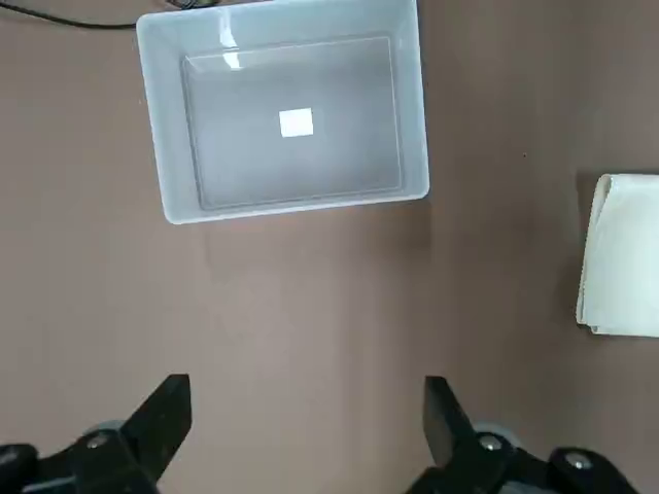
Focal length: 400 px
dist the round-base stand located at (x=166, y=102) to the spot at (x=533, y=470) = Round-base stand not visible.
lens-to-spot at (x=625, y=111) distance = 566mm.
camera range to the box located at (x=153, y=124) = 471mm.
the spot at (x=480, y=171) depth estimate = 576mm.
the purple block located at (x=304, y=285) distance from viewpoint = No purple block visible.
